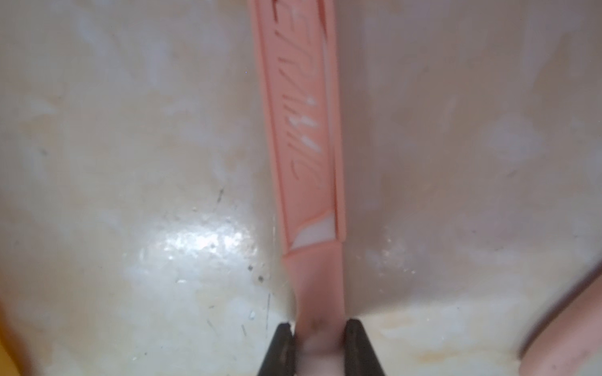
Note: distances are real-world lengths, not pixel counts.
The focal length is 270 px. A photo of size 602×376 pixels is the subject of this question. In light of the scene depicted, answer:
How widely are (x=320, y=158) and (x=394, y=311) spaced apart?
2.57 inches

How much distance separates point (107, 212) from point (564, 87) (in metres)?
0.14

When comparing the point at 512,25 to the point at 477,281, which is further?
the point at 477,281

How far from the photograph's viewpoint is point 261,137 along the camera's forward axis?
8.2cm

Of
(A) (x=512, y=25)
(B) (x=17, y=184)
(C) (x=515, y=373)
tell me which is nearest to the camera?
(A) (x=512, y=25)

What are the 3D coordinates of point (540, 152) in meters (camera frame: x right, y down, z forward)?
(0.074, -0.010, 0.079)

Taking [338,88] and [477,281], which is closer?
[338,88]

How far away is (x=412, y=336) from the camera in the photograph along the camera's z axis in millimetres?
107

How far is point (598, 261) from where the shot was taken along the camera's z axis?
0.09 metres

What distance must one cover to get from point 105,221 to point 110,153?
0.076 ft

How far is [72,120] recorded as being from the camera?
0.08m

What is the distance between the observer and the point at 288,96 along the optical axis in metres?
0.07

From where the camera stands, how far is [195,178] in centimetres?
8.7

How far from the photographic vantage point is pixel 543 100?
74 mm

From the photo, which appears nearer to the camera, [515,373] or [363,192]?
[363,192]

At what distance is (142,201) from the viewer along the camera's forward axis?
0.09 metres

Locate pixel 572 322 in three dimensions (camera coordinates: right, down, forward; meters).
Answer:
(0.099, 0.046, 0.092)

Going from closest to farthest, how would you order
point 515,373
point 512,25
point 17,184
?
1. point 512,25
2. point 17,184
3. point 515,373

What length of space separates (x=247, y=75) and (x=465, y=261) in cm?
9.2

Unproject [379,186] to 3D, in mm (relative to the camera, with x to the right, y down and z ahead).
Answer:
(25, 0, 85)

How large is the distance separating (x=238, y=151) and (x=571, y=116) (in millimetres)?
99

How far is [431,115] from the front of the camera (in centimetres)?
7.7

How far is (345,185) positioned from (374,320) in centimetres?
5.5
